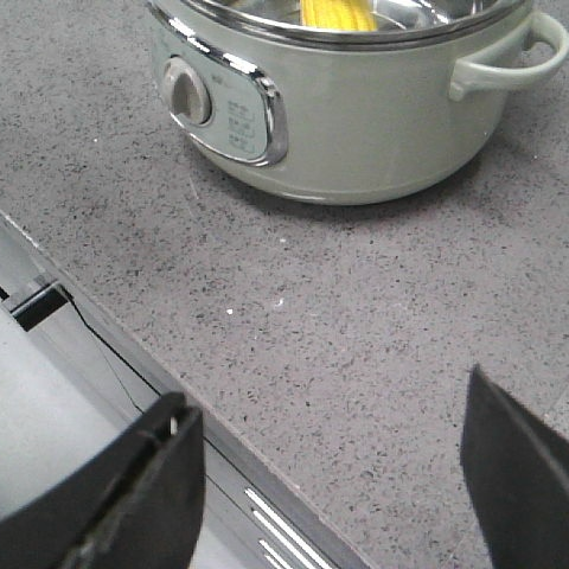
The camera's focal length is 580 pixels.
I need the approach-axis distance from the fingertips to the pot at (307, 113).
about 23.0 cm
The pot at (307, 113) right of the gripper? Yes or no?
no
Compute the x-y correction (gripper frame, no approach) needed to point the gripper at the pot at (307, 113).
left by 1.1 cm, up by 4.0 cm
